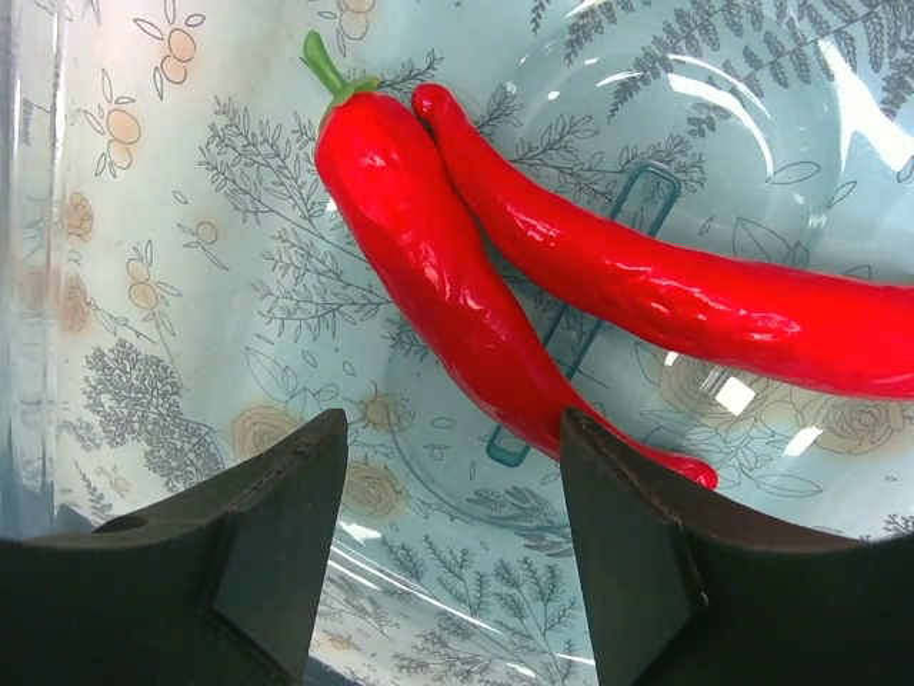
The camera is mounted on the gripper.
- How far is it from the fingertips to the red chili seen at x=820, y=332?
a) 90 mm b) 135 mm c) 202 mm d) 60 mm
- a)
